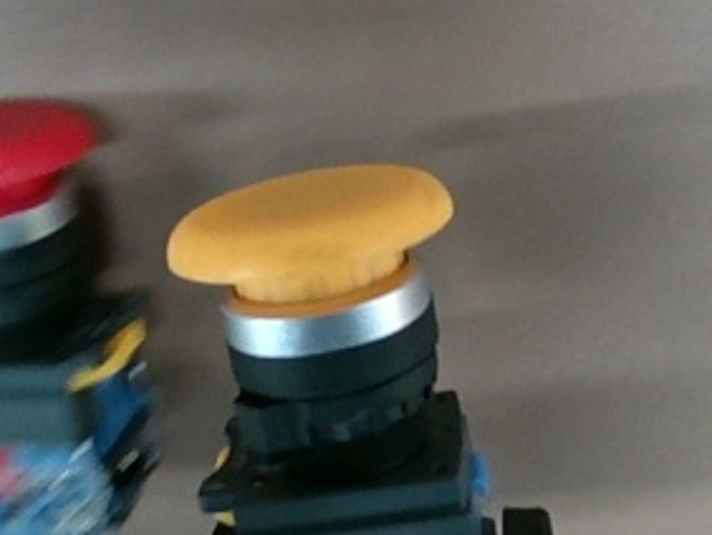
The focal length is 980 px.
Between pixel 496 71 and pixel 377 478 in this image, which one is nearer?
pixel 377 478

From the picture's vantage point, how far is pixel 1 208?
16.7cm

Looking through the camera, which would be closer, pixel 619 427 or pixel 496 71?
pixel 496 71

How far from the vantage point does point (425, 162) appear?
180 mm

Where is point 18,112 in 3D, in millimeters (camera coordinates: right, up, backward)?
(-60, 28, -178)

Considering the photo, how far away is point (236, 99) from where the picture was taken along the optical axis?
7.07 inches

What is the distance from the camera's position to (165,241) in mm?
192

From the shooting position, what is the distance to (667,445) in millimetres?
193

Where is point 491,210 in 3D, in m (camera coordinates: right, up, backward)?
(0.025, 0.011, -0.181)

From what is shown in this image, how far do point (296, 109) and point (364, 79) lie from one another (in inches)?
0.55

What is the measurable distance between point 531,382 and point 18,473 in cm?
9.5

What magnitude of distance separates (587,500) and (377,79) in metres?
0.10

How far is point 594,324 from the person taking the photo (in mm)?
186

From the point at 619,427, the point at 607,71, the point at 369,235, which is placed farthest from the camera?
the point at 619,427

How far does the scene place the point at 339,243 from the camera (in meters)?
0.13

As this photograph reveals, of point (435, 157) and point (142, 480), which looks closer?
point (435, 157)

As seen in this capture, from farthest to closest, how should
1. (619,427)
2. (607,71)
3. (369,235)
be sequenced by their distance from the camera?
(619,427) > (607,71) > (369,235)

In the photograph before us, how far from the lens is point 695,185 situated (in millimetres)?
173

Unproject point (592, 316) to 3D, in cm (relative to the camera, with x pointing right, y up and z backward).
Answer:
(4.5, -0.9, -18.6)

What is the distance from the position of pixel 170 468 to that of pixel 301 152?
0.07 m

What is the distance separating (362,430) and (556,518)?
85mm

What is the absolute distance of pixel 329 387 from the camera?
5.19 inches
